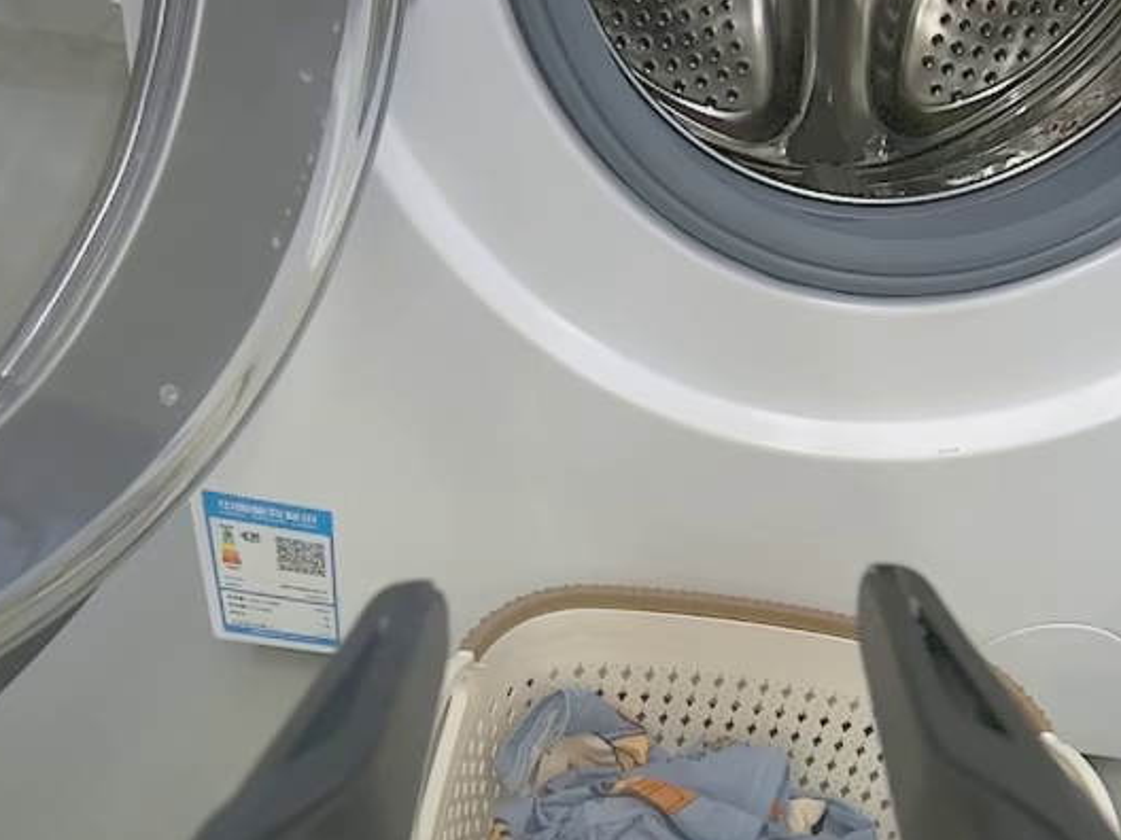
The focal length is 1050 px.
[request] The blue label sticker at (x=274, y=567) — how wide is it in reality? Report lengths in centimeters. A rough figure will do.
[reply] 7 centimeters
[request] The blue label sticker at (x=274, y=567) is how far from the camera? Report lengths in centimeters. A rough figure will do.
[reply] 54 centimeters
